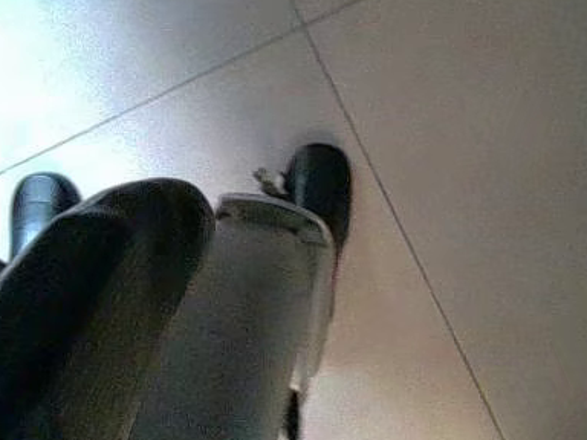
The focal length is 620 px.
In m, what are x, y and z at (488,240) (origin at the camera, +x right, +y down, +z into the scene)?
(0.196, 0.021, 0.610)

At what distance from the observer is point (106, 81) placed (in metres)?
0.631

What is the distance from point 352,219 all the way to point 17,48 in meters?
0.379

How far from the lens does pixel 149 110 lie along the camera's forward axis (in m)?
0.632

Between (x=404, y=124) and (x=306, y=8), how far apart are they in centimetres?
15.2

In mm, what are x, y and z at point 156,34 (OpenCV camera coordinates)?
(-136, -186, 620)

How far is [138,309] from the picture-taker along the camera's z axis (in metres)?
0.081

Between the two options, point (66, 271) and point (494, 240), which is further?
point (494, 240)

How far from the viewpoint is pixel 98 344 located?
0.231ft

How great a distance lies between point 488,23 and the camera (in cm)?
58.5

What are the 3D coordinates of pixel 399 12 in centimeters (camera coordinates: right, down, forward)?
(10.5, -20.6, 59.4)

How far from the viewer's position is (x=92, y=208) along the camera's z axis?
0.080 meters

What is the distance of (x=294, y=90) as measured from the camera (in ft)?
2.011

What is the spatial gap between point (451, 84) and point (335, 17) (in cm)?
13.4

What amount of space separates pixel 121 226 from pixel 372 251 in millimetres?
572

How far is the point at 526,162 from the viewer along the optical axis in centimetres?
59.6

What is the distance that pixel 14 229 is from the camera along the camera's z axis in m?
0.637

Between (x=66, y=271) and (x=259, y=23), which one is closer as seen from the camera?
(x=66, y=271)

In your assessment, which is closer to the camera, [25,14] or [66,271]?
[66,271]

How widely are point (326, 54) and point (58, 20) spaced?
0.271m

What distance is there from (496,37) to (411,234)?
215 millimetres
